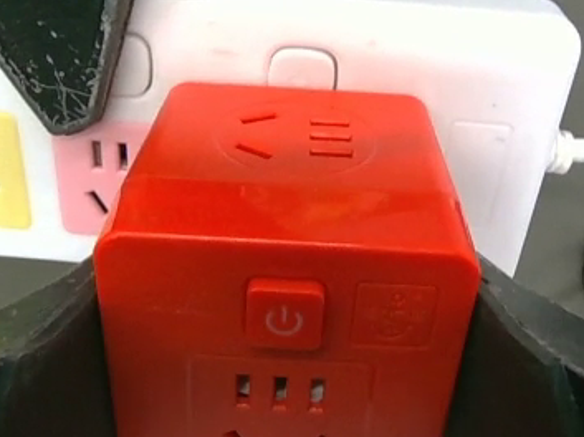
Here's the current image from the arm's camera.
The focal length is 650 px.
### I want to know how far the spot at x=171, y=144 is from the camera.
(a) 11.9 cm
(b) 6.5 cm
(a)

### I want to know how far the spot at x=172, y=323 is from the camera.
(a) 10.6 cm
(b) 16.9 cm
(a)

### I want to know how far the spot at x=247, y=277 is from the camera.
(a) 5.9 cm
(b) 10.1 cm
(b)

### I want to know how far the spot at x=391, y=43 is from the camera.
(a) 4.1 cm
(b) 7.5 cm
(c) 25.2 cm
(d) 13.7 cm
(d)

